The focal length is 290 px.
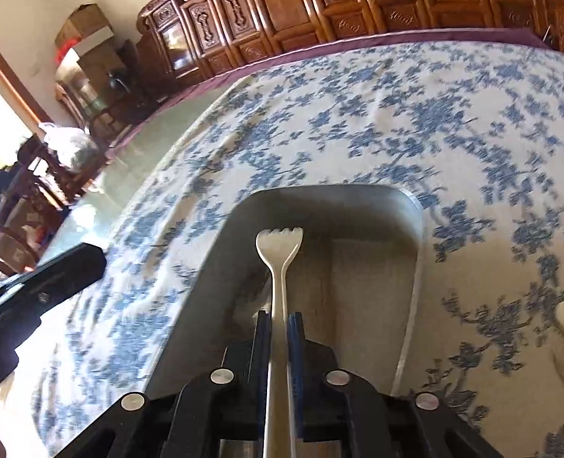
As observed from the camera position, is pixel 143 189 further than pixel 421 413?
Yes

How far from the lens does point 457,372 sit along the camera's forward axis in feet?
0.388

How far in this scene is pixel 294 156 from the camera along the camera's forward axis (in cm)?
30.4

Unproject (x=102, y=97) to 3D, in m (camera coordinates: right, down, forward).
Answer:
(-1.111, -0.850, 1.402)

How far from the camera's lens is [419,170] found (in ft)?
0.722

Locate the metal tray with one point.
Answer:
(413,235)

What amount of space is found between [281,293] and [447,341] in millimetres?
99

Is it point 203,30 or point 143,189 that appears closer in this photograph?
point 143,189

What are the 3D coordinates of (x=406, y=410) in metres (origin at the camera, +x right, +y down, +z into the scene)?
(0.036, 0.051, 0.064)

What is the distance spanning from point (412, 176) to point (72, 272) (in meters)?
0.241

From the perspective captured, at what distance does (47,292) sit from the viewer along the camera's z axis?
0.088 meters

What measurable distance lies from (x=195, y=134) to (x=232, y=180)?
0.730 ft

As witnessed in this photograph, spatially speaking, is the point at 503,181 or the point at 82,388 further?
the point at 82,388

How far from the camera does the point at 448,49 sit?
36.4 cm

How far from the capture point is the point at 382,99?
0.315 meters

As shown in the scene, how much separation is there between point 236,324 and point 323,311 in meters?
0.060

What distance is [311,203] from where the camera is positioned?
7.23 inches

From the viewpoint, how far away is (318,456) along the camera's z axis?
11.9 cm
